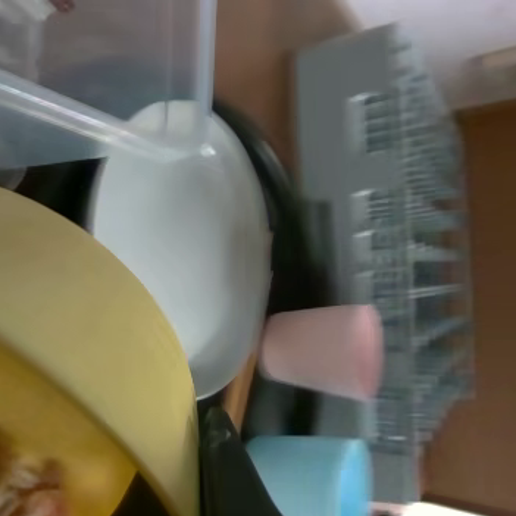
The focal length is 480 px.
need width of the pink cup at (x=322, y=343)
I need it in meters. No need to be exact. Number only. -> 0.06
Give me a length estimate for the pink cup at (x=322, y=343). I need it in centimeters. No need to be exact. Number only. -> 10
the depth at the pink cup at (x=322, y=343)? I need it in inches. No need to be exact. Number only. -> 14
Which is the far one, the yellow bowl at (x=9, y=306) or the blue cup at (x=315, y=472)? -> blue cup
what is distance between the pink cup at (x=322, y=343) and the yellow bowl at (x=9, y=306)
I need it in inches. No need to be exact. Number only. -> 13
